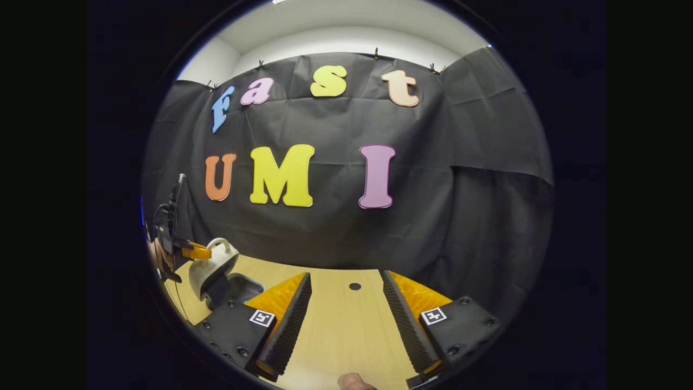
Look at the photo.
Find the depth of the spot at pixel (351, 255).
(A) 32 inches (B) 15 inches (C) 47 inches (D) 22 inches
Answer: (A) 32 inches
what depth is the spot at pixel (260, 115) at
(A) 29 inches (B) 46 inches (C) 72 inches (D) 18 inches
Answer: (A) 29 inches
The spot at pixel (235, 179) — depth?
(A) 31 inches (B) 66 inches (C) 14 inches (D) 7 inches
Answer: (A) 31 inches
